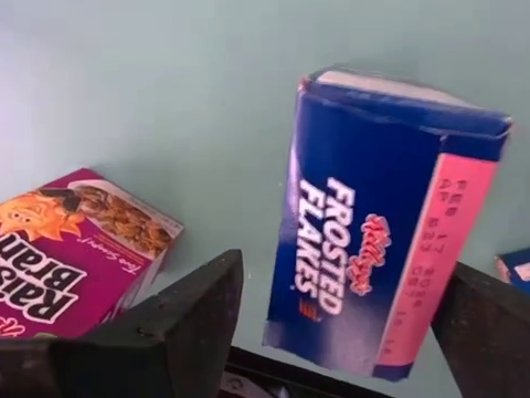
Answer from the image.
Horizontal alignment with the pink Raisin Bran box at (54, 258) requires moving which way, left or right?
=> left
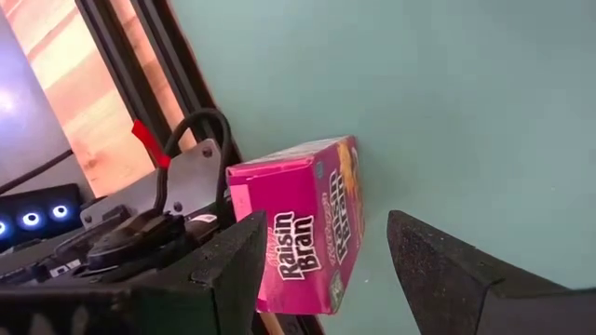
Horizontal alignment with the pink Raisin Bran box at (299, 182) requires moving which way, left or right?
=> left
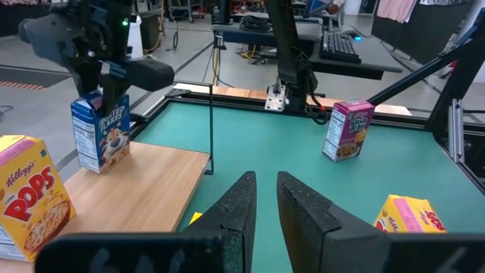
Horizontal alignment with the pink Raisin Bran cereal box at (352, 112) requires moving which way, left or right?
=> right
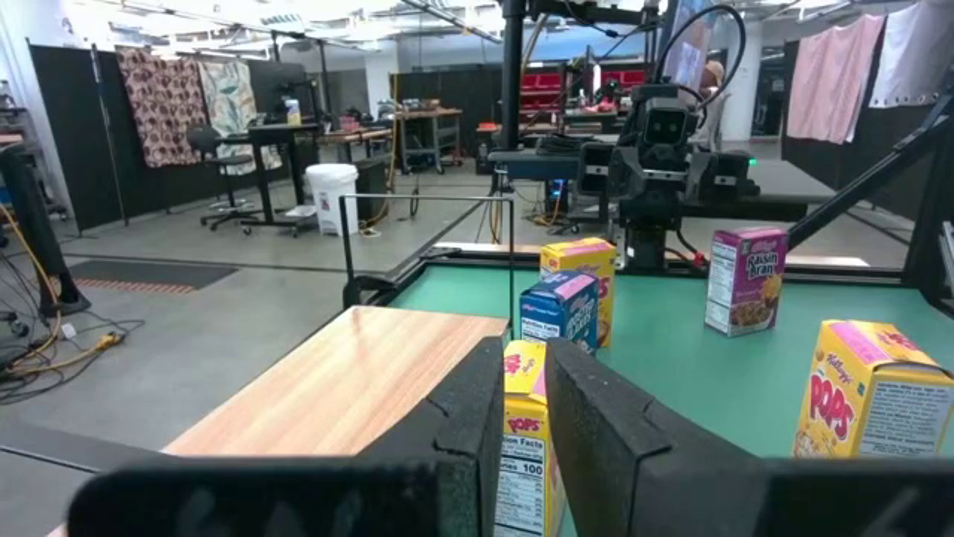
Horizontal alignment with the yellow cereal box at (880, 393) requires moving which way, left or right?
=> right
